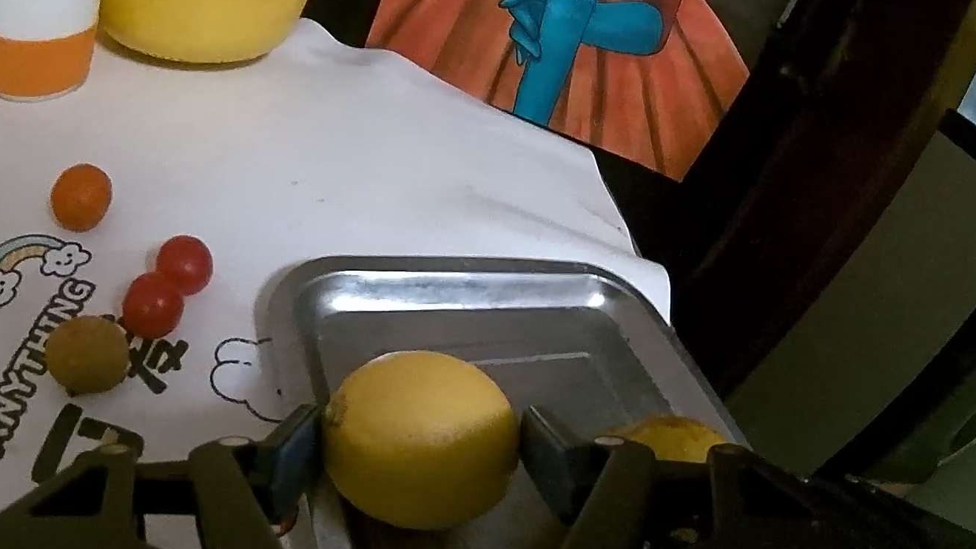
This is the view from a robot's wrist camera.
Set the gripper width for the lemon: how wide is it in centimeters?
The lemon: about 5.1 centimetres.

